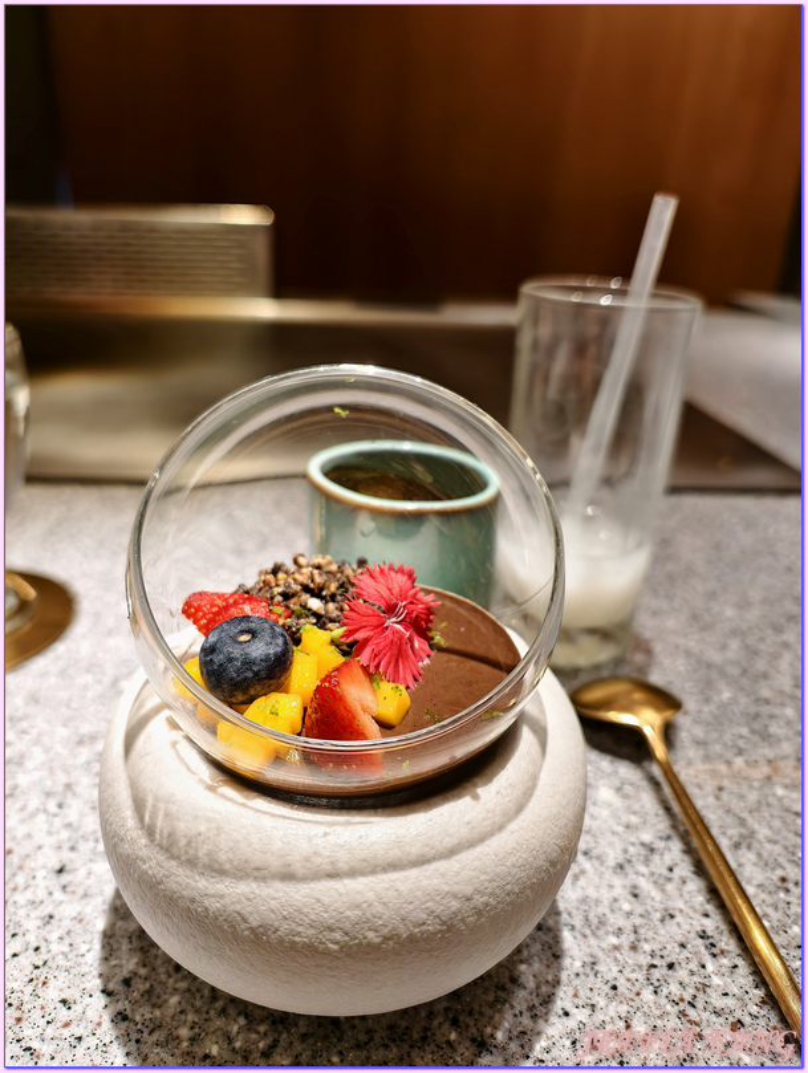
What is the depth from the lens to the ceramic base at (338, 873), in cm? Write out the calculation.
Opposite edges: (100, 831), (582, 831)
True size across the line of sight ≈ 13.4 cm
Size in the image = 582 − 100 = 482 px
Focal length ≈ 710 px
Depth = focal length × true size / size in the image = 710 × 13.4 / 482 = 19.7 cm
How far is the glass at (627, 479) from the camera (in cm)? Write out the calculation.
Opposite edges: (620, 278), (552, 665)
True size across the line of sight ≈ 15.3 cm
Size in the image = √((620 − 552)² + (665 − 278)²) = 393 px
Depth = focal length × true size / size in the image = 710 × 15.3 / 393 = 27.6 cm
